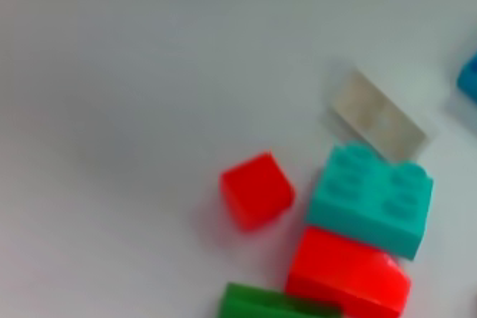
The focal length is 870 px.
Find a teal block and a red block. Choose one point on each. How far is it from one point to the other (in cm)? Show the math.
Teal block: pixel (371, 201), depth ≈ 23.4 cm
Red block: pixel (337, 270), depth ≈ 22.6 cm
Gap across the image ≈ 1.9 cm
Depth gap = 23.4 − 22.6 = 0.8 cm
Total distance = √(gap across the image² + depth gap²) = √(1.9² + 0.8²) = 2.1 cm
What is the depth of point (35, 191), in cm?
24.1
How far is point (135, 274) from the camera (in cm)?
23.3
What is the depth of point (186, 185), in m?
0.249
